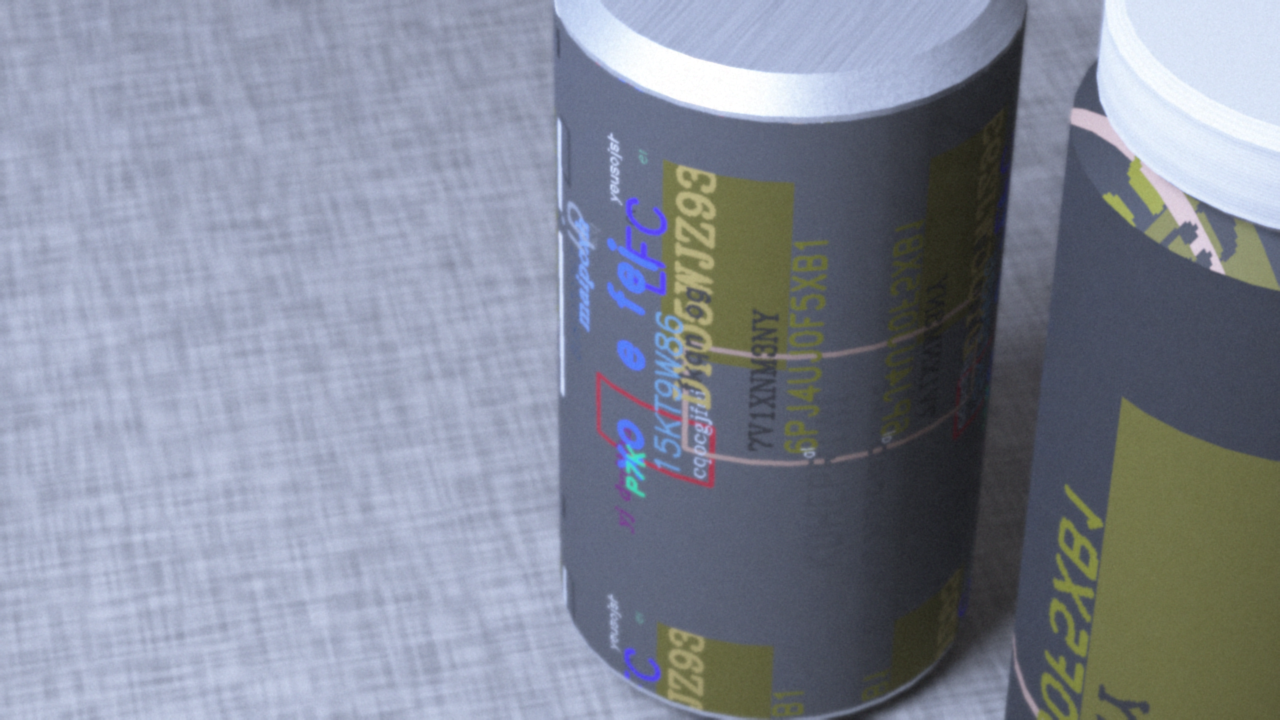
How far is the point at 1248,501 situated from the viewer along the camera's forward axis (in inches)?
16.31

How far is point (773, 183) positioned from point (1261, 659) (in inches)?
3.56

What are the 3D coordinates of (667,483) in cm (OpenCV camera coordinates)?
(0.4, 1.8, 47.4)

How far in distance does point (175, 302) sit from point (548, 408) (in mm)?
74

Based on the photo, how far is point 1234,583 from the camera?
1.389 feet

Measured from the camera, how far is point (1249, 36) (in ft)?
1.31

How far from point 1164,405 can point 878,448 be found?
6.4 centimetres

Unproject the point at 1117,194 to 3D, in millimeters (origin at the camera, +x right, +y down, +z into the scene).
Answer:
(60, -21, 406)

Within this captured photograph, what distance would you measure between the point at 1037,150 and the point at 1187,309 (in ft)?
0.73

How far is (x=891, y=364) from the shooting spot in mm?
459

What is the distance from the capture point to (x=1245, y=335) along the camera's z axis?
39.9cm

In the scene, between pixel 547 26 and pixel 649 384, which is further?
pixel 547 26

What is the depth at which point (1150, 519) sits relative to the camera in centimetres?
42.5

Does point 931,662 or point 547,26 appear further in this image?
point 547,26

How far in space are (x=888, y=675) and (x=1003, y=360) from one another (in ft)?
0.30

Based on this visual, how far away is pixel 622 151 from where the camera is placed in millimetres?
442

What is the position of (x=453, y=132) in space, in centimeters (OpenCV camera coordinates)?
(-3.6, -4.4, 62.6)

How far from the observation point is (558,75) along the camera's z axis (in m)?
0.45

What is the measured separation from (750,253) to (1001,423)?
130 millimetres

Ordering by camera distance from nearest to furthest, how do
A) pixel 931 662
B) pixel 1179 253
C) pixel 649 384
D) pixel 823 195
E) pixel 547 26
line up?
pixel 1179 253 < pixel 823 195 < pixel 649 384 < pixel 931 662 < pixel 547 26

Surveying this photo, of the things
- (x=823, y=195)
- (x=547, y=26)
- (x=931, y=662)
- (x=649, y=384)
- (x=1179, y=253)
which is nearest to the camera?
(x=1179, y=253)

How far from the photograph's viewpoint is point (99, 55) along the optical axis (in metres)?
0.65

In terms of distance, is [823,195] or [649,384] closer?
[823,195]
